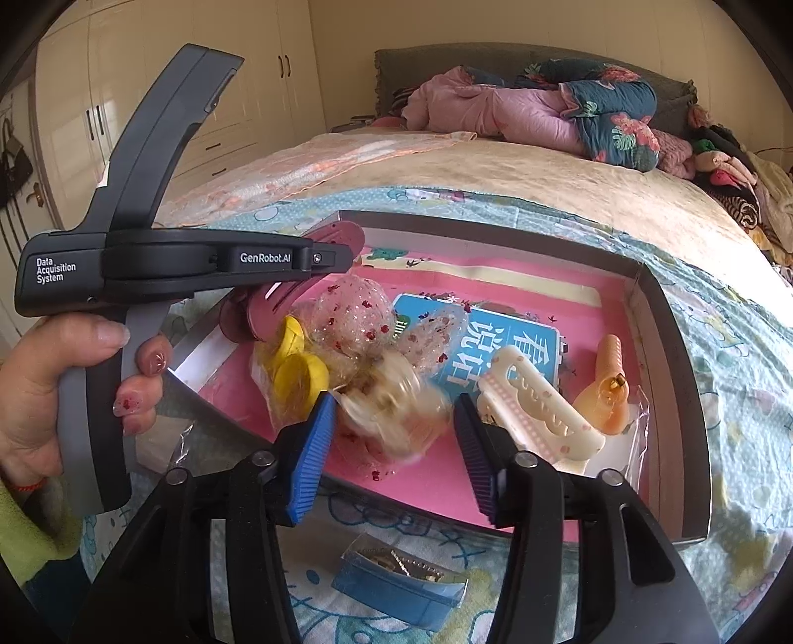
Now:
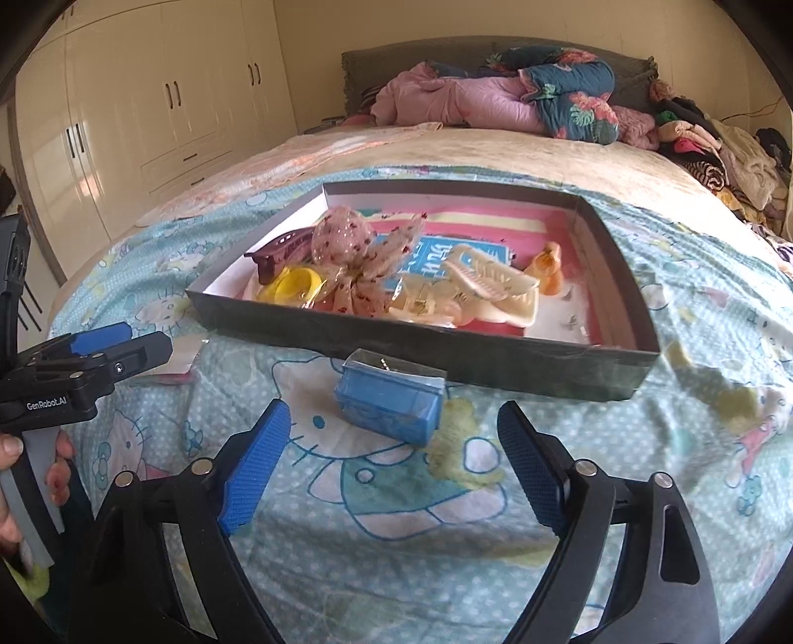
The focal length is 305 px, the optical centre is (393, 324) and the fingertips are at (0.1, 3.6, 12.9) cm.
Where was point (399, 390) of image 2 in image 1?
[410, 598]
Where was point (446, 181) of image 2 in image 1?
[486, 223]
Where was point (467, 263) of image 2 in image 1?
[513, 383]
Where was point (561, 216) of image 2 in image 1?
[618, 286]
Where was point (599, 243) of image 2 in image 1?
[664, 342]
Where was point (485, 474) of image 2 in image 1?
out of view
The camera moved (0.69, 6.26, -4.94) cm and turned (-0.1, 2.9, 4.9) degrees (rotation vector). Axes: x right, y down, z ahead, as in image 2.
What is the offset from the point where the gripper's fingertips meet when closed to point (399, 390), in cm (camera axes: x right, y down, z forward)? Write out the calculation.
Match in image 1: (410, 598)
Lens distortion: too large to triangulate
Depth: about 11.9 cm
Right of the camera = (x - centre x) * depth / focal length = (399 - 393) * 11.9 / 305 = 0.2 cm
Down from the camera = (y - centre y) * depth / focal length = (390 - 324) * 11.9 / 305 = 2.6 cm
Offset = (right, down, depth) - fingertips = (0.2, 2.6, 11.9) - (0.1, 3.6, 12.9) = (0.1, -1.0, -1.0) cm
Is that point where the fingertips would close? maybe
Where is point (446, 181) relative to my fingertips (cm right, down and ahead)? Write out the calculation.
Match in image 1: (486, 223)
Lens distortion: too large to triangulate
Depth: about 29.9 cm
Right of the camera: about 5.6 cm
Down from the camera: about -15.5 cm
Offset = (right, down, depth) - fingertips = (5.6, -15.5, 29.9) - (0.1, 3.6, 12.9) = (5.5, -19.1, 17.0) cm
Is that point where the fingertips would close? no
